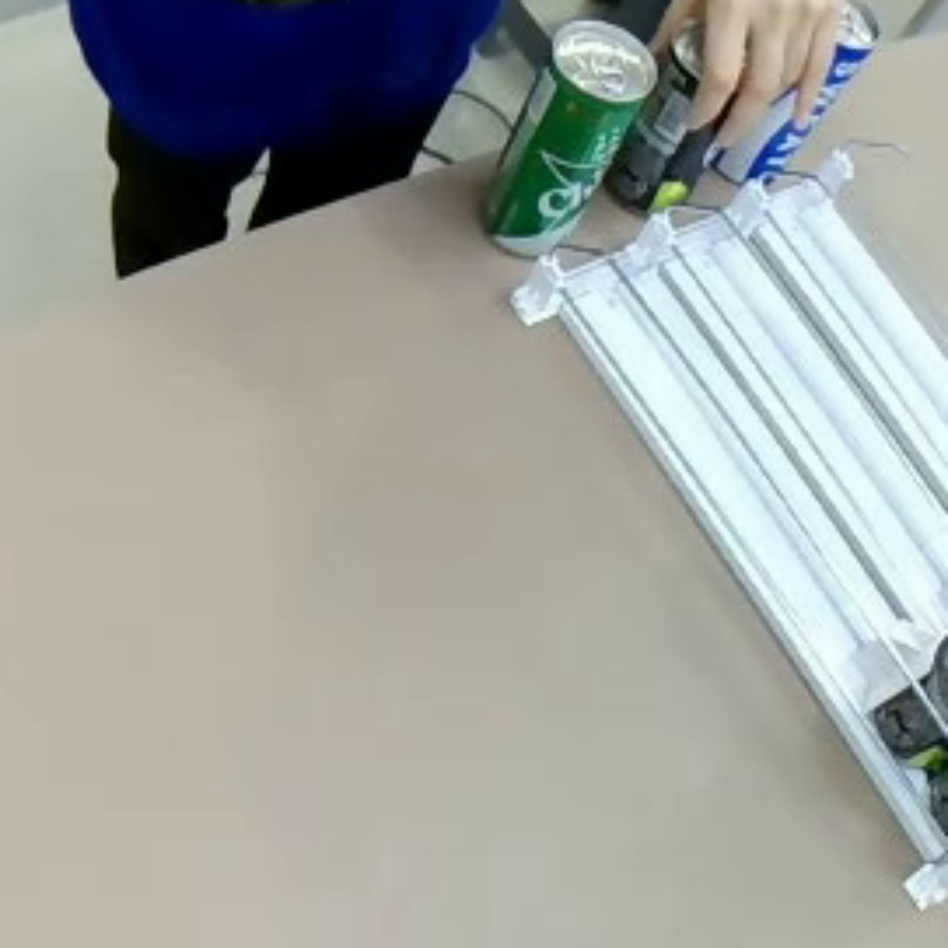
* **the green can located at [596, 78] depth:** 21.7 in
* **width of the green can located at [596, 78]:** 1.9 in
